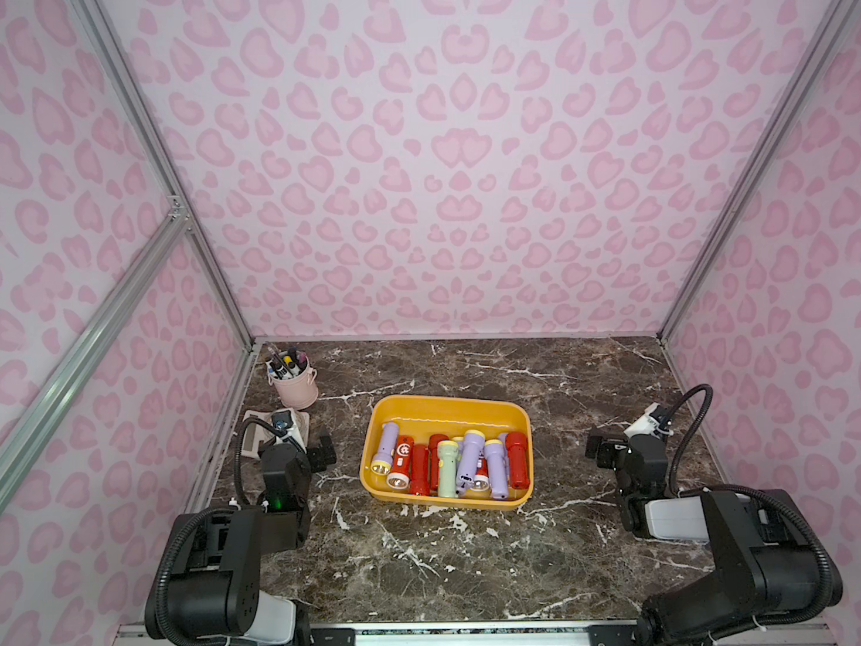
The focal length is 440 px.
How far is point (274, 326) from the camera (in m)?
1.24
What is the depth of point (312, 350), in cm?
121.2
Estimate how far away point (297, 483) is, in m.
0.74
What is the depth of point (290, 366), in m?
0.99
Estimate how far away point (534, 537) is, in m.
0.88
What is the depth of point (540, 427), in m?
1.04
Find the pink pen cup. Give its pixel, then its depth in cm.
(298, 392), 105.5 cm
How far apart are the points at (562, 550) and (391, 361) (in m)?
0.62
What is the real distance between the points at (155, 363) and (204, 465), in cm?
28.3
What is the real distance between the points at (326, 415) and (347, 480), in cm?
18.8
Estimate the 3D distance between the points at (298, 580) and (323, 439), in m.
0.27
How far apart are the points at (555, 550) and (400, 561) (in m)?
0.30
